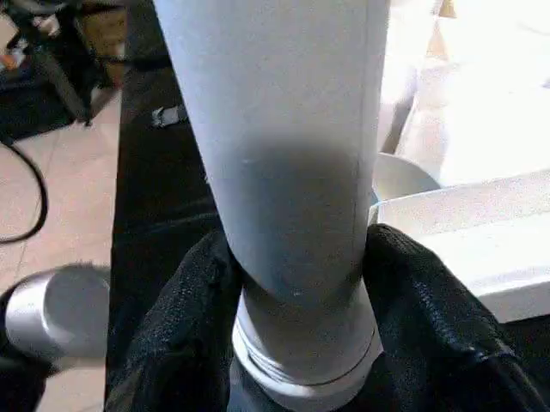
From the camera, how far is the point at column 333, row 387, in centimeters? 12.1 cm
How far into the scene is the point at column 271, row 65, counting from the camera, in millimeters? 53 mm
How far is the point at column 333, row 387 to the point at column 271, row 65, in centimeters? 11.3 cm
